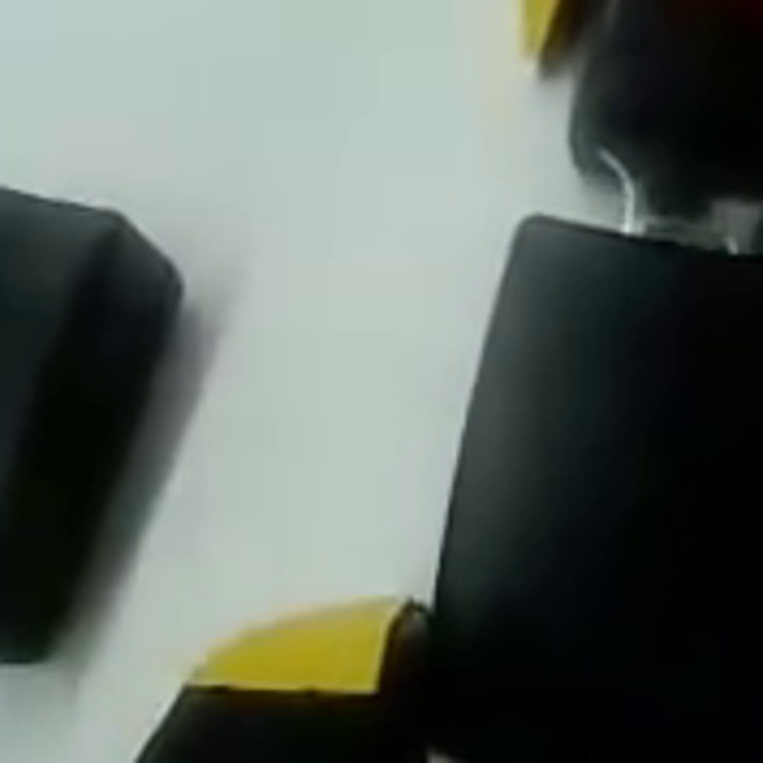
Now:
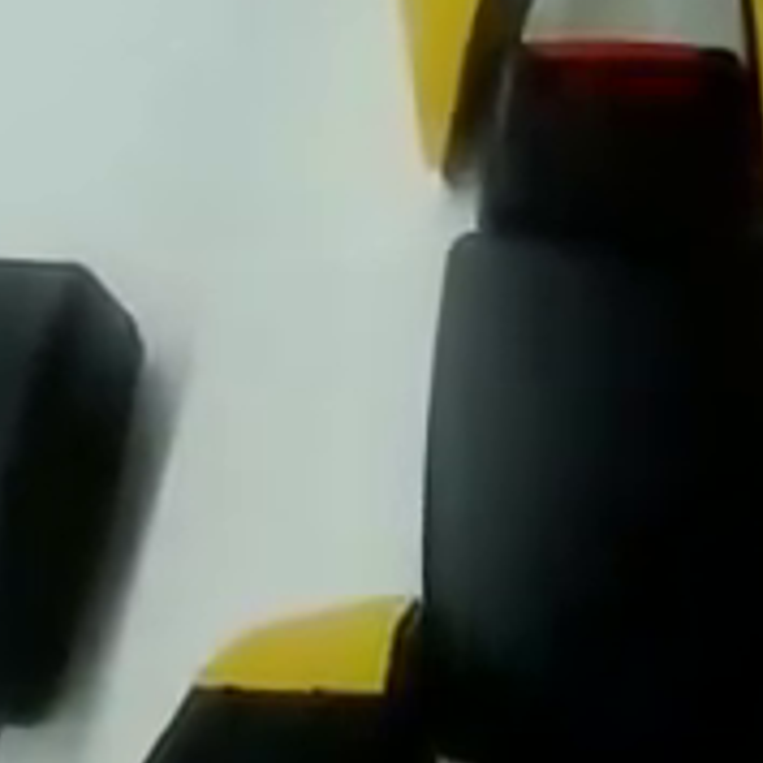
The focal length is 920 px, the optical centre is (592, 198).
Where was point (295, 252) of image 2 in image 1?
[356, 196]
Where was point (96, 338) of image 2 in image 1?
[130, 288]
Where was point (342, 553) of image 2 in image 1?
[358, 535]
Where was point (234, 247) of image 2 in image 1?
[294, 182]
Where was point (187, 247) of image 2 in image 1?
[245, 175]
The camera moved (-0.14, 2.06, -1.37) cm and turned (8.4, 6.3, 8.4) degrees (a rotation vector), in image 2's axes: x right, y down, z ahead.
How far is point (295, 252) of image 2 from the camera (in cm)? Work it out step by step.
In image 1: (356, 196)
Lens distortion: too large to triangulate
Estimated depth ≈ 17.0 cm
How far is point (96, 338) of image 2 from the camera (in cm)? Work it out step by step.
In image 1: (130, 288)
Lens distortion: too large to triangulate
Estimated depth ≈ 13.6 cm
